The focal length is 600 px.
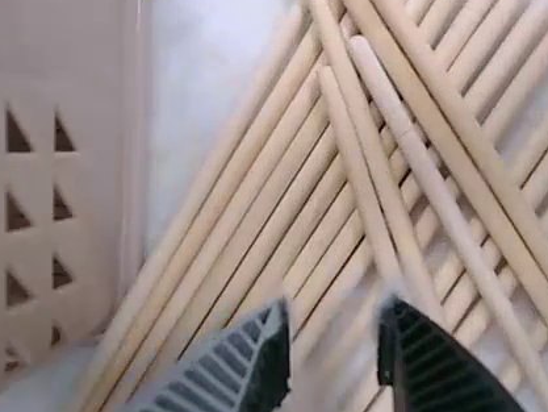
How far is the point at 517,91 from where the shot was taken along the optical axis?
0.14 meters

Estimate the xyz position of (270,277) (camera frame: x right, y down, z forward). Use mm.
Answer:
(-1, 19, 163)

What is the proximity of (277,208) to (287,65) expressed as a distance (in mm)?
38

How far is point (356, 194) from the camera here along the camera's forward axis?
6.06 inches

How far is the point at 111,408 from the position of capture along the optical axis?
172 mm

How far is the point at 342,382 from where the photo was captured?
16.1 centimetres

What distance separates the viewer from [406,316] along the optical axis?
12.8 cm

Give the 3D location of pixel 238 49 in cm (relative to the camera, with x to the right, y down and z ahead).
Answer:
(-1.0, -4.2, 16.2)

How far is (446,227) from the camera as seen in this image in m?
0.15

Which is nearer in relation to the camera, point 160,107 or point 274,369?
point 274,369

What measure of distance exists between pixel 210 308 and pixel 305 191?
0.04 metres

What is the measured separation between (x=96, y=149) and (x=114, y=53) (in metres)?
0.03

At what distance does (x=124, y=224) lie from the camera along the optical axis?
169 mm

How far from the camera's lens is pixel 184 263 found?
0.17m

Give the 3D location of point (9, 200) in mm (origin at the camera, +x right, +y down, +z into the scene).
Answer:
(-53, -1, 125)

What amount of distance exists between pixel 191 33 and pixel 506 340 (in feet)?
0.38

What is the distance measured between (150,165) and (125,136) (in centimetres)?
1.1

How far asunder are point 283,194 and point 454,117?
0.05 meters

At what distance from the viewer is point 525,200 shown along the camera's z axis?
0.14 m

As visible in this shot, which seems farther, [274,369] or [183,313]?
[183,313]
